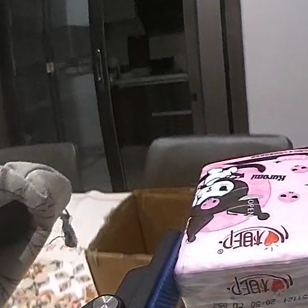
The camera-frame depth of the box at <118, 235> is 39.0 cm.
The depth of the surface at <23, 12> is 185.5 cm.
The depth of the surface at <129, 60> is 386.8 cm.
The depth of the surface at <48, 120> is 199.6 cm.
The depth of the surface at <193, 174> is 82.0 cm.
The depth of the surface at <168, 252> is 10.6 cm.
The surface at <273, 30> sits 134.0 cm from the camera.
